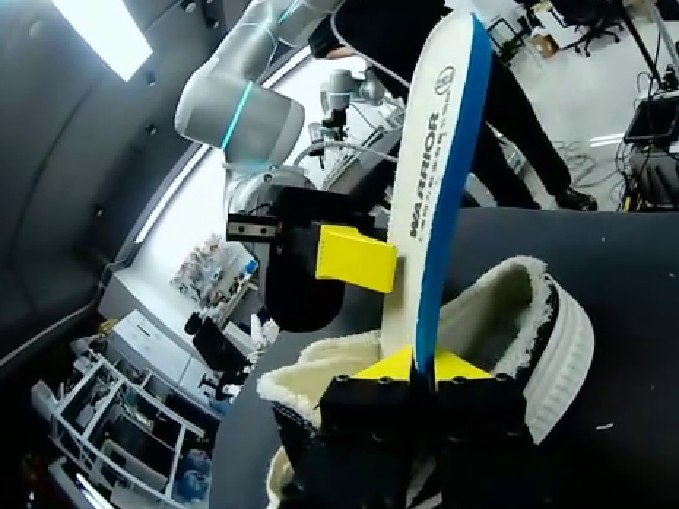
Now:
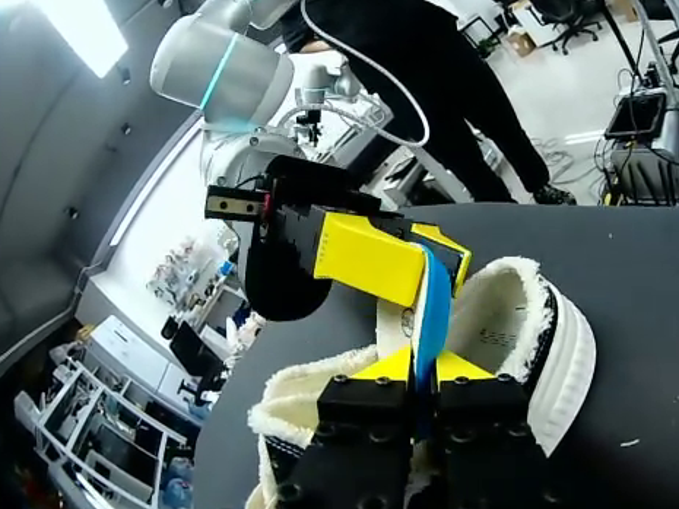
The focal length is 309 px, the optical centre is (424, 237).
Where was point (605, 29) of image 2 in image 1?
[625, 31]
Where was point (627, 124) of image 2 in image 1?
[645, 128]
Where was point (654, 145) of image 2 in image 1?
[672, 148]
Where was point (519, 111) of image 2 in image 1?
[541, 115]
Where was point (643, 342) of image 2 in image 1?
[623, 335]
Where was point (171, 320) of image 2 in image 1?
[195, 316]
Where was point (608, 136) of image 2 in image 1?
[627, 140]
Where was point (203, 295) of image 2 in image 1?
[228, 292]
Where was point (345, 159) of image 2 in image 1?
[369, 163]
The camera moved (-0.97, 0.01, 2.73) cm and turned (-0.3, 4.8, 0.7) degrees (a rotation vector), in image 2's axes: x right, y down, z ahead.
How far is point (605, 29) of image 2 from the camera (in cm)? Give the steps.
Same point in image 1: (625, 31)
Lens distortion: too large to triangulate
Estimated depth ≈ 236.1 cm
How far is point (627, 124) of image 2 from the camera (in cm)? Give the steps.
Same point in image 1: (645, 128)
Lens distortion: too large to triangulate
Estimated depth ≈ 78.5 cm
